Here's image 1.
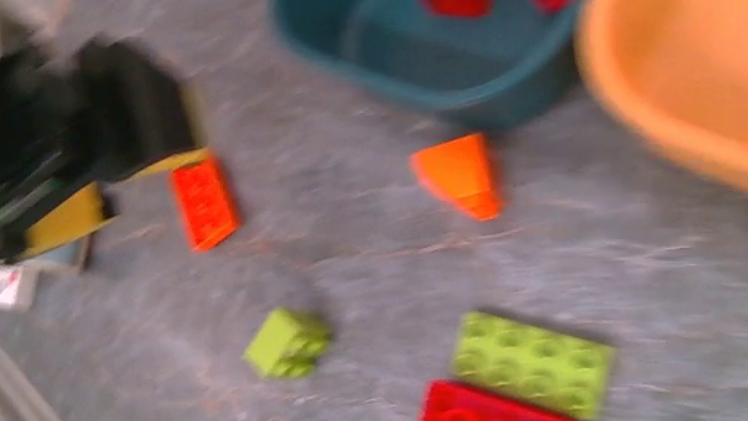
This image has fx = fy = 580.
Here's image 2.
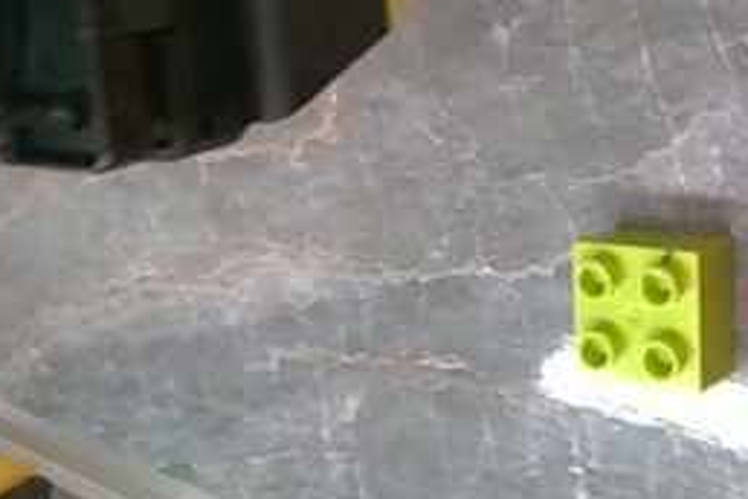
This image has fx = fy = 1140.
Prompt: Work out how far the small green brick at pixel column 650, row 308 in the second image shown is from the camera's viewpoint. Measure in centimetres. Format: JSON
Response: {"result_cm": 24.6}

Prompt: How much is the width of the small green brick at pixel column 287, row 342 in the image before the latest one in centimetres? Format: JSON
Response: {"result_cm": 3.7}

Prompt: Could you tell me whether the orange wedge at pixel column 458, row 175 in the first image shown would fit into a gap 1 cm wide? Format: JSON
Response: {"result": false}

